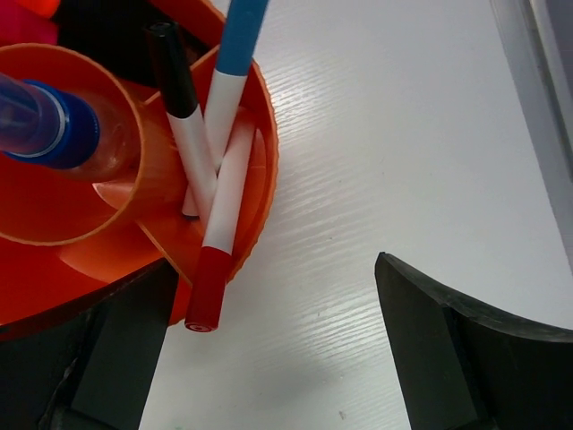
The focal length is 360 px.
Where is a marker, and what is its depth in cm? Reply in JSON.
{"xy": [164, 36], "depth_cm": 9.8}
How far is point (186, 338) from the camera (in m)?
0.237
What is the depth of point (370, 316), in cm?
24.7
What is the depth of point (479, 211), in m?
0.248
